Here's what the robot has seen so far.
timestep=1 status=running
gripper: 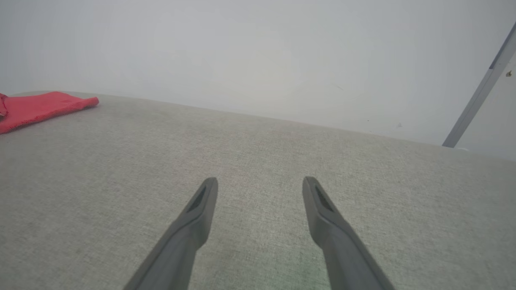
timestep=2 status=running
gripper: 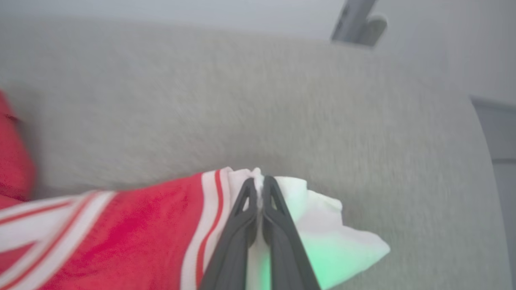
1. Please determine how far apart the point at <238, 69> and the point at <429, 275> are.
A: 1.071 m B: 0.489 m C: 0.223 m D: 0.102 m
C
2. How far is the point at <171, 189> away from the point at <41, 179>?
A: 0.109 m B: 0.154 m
A
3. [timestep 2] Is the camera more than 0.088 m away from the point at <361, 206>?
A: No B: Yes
B
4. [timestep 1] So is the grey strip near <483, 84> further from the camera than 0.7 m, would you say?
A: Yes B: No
B
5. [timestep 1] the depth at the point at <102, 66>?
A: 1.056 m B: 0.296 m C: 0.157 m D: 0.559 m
D
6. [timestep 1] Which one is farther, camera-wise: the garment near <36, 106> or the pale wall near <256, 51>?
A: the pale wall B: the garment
A
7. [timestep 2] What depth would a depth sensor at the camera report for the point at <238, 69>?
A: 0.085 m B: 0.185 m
B
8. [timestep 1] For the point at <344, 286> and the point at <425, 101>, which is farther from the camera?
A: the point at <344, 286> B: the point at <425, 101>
B
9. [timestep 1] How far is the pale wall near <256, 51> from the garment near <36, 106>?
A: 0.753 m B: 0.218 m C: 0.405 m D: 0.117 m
C
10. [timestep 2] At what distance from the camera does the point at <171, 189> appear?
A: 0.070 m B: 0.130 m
B
